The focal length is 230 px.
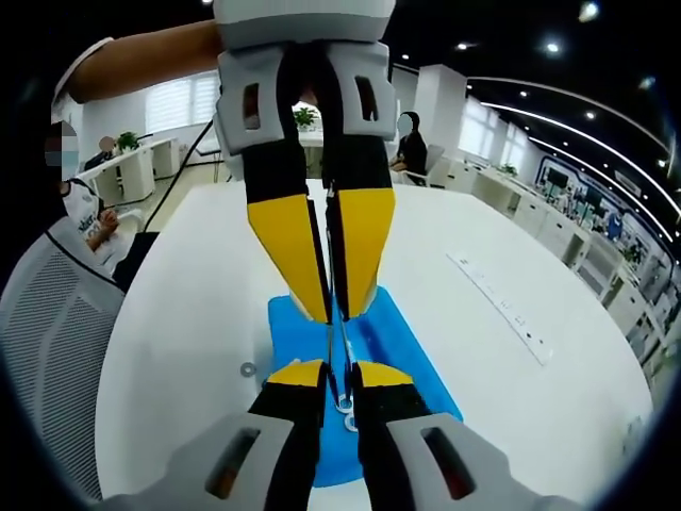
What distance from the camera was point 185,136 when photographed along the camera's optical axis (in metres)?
3.040

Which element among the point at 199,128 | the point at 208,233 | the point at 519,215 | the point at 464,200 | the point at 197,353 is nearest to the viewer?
the point at 197,353

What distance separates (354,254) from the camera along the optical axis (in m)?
0.079

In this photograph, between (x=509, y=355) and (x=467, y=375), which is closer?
(x=467, y=375)

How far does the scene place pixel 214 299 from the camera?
0.819ft

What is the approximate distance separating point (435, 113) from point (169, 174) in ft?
16.038

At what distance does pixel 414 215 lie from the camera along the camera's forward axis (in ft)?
1.857

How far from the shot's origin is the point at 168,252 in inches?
11.98

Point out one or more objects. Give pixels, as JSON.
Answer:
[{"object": "tweezers", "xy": [348, 347]}]

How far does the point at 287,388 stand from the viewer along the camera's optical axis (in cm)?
7.6

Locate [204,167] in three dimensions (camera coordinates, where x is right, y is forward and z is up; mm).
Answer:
(-2652, 3467, 1779)

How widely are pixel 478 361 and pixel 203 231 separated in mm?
495

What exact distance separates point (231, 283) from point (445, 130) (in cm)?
456.3

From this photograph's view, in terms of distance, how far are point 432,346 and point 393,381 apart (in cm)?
18.7

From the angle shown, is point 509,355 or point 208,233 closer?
point 509,355

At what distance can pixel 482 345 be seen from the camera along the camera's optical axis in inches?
9.60

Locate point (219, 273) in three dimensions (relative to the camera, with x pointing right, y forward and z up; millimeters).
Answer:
(-178, 290, -18)

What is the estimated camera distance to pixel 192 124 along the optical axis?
295.1cm
